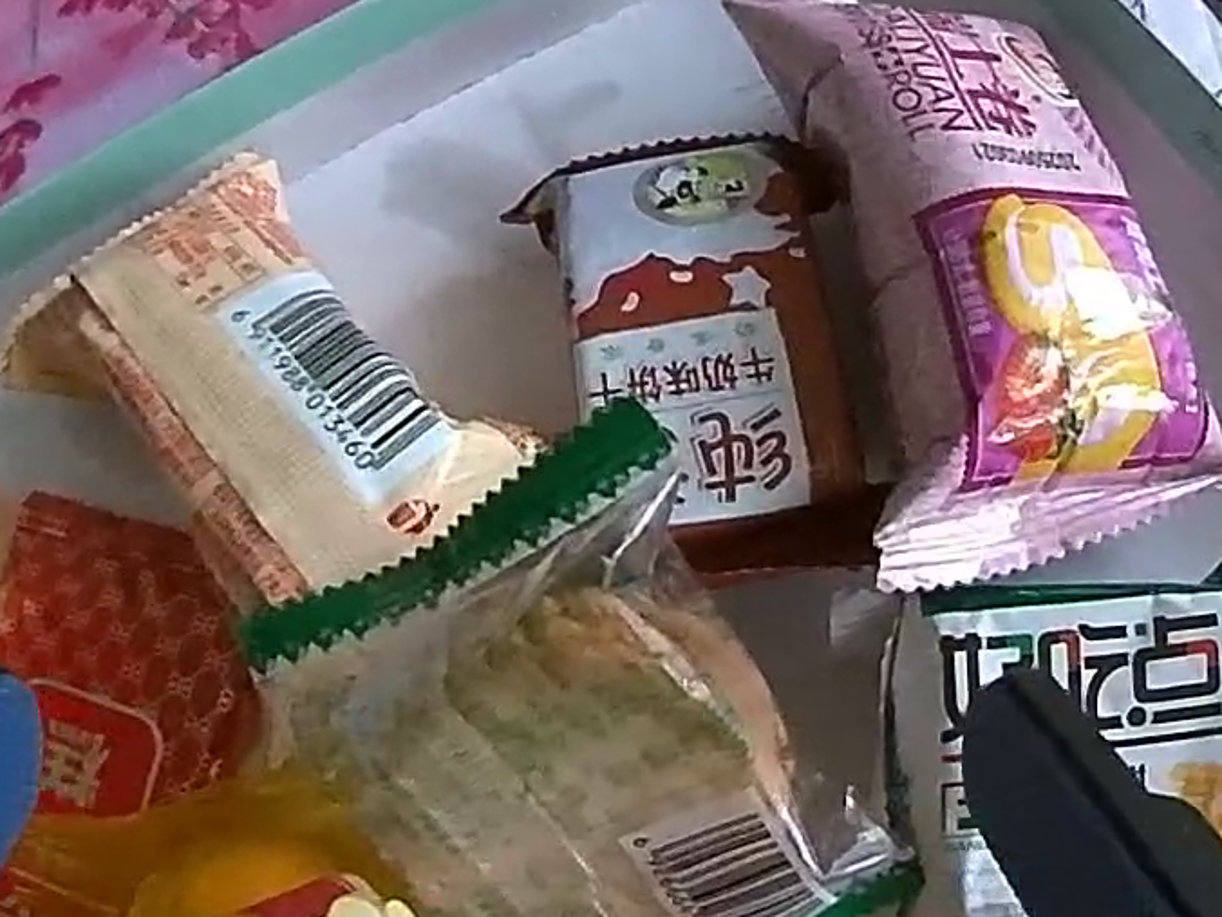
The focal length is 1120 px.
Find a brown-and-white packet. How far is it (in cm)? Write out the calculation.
Pixel: (698, 339)
Endpoints: (576, 382), (835, 339)
Size in the image = √((835 - 576)² + (382 - 339)²) = 263 px
Actual size ≈ 3.9 cm
Depth = focal length · actual size / size in the image = 1120 · 3.9 / 263 = 16.6 cm
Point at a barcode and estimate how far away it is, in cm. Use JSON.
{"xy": [273, 375], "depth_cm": 15.9}
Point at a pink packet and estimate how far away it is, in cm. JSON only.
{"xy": [1015, 266], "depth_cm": 13.8}
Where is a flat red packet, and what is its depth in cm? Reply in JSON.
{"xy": [111, 682], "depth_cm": 17.5}
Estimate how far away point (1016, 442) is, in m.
0.132
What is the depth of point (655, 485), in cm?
12.5
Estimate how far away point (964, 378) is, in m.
0.133
